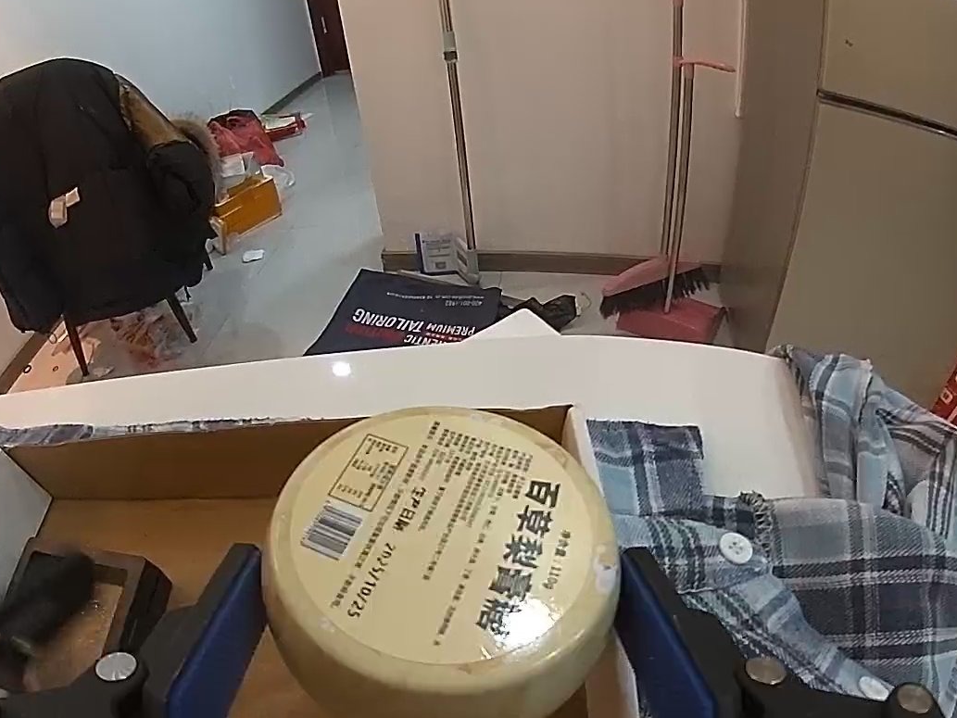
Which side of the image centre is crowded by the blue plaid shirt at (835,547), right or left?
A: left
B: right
B
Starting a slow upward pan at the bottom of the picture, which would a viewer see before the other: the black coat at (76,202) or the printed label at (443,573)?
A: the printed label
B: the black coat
A
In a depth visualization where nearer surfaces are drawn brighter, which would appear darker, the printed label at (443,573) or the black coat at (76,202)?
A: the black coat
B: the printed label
A
